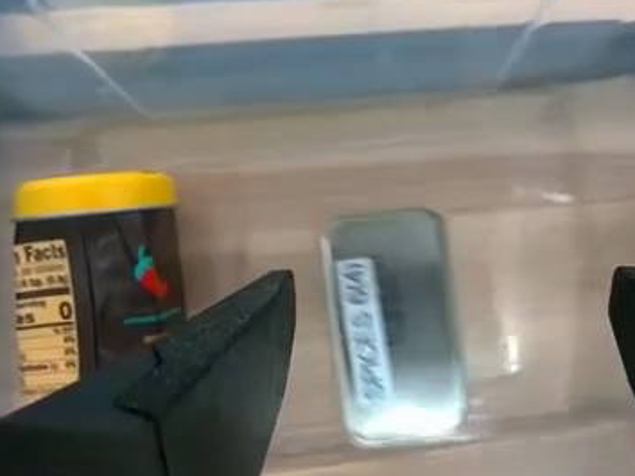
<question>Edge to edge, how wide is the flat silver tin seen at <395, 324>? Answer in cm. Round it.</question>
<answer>~5 centimeters.</answer>
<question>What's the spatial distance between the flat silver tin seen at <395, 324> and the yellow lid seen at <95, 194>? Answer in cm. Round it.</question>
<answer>~12 centimeters.</answer>
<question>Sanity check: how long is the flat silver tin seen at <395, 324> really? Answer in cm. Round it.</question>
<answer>~9 centimeters.</answer>
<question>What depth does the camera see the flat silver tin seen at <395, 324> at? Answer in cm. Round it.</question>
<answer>~23 centimeters.</answer>
